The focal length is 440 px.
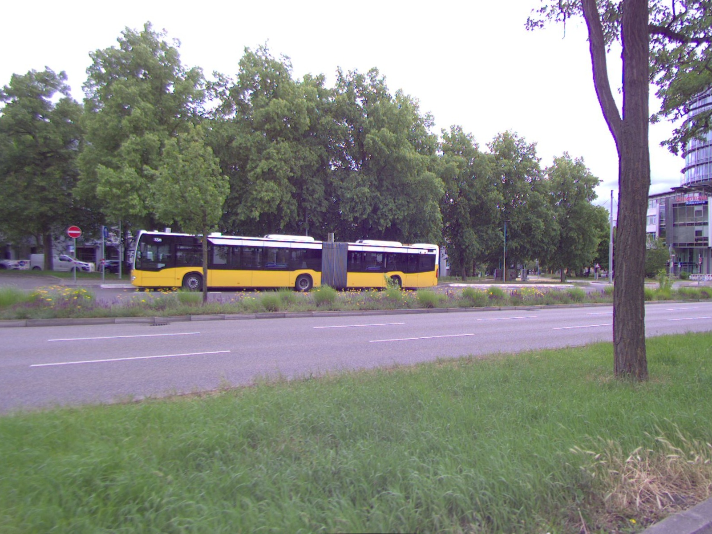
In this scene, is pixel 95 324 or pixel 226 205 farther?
pixel 226 205

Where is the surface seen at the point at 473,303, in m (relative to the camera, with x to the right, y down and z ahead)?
(5.31, 1.57, 19.47)

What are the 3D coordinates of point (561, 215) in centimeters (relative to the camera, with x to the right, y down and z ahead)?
(2260, -541, 4722)

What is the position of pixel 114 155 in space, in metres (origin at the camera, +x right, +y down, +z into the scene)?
(-13.29, -5.88, 24.84)

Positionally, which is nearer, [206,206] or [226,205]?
[206,206]

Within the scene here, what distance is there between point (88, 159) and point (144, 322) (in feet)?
59.9

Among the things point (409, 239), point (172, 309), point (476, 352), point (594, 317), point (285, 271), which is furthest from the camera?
point (409, 239)

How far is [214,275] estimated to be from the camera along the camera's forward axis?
75.9 feet

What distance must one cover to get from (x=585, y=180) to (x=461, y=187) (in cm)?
1574

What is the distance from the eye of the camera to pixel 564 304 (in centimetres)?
2152

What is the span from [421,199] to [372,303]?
1522 centimetres

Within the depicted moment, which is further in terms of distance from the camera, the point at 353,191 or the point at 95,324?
the point at 353,191

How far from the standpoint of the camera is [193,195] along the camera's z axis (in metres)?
13.9

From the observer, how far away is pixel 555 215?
44.5 m

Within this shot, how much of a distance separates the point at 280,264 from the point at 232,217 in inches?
248

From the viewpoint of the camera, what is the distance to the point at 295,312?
15272 mm

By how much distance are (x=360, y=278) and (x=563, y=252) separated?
31.5 m

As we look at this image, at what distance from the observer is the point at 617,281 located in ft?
17.6

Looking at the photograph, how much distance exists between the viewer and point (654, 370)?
540 centimetres

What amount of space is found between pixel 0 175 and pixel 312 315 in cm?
3153

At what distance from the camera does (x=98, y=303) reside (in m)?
13.1

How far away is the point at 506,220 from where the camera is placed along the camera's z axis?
44767 mm

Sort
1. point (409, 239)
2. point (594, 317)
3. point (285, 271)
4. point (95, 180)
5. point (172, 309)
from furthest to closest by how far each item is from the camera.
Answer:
point (409, 239) > point (95, 180) > point (285, 271) > point (594, 317) > point (172, 309)
